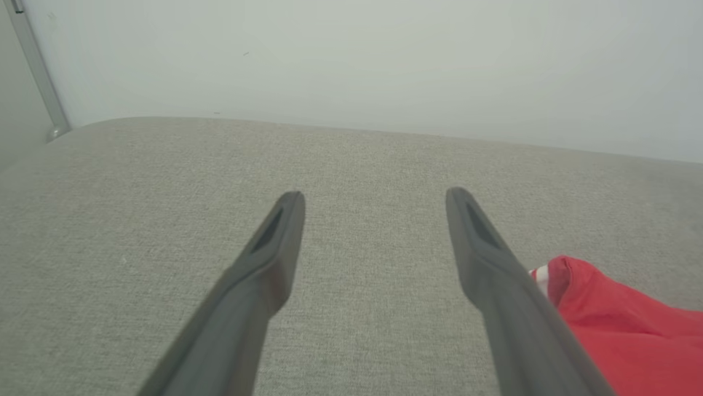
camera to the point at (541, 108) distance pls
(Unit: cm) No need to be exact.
around 60 cm

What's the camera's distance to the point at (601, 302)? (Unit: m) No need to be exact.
around 0.21 m

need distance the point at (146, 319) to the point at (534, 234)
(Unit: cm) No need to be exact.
around 29 cm

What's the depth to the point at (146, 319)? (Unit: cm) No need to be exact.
around 23 cm

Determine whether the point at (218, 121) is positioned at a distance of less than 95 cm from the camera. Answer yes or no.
yes

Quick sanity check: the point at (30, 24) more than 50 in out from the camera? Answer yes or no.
no

